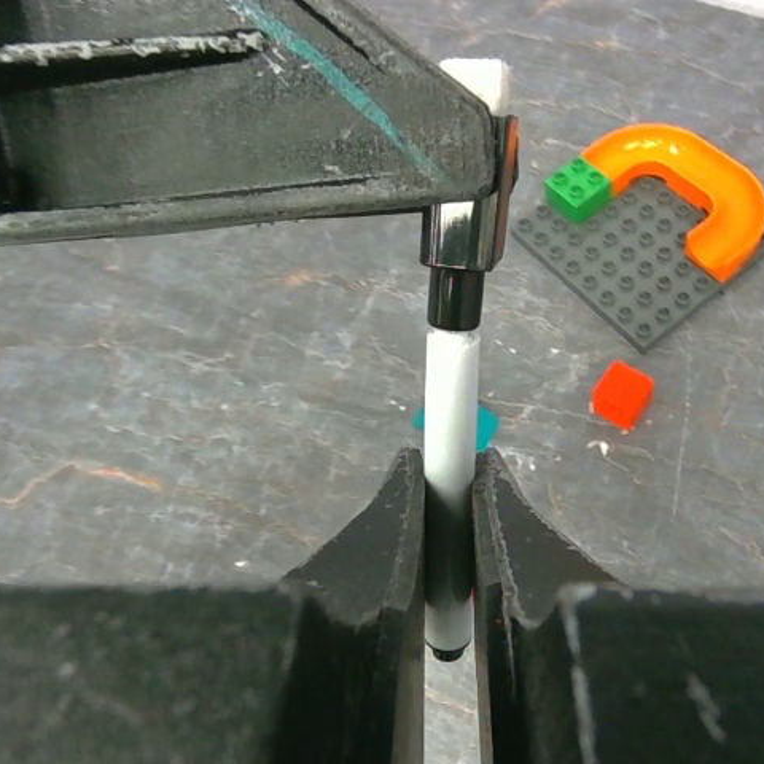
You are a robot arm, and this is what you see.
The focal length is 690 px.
What's the minimum gripper opening that fits around the green brick near (578, 183)? 1.4 inches
What's the length of the vector from the grey baseplate near (615, 255) to the green brick near (578, 183)? 2.1 inches
The green brick near (578, 183) — depth? 17.5 inches
depth from camera for the grey baseplate near (615, 255) 17.2 inches
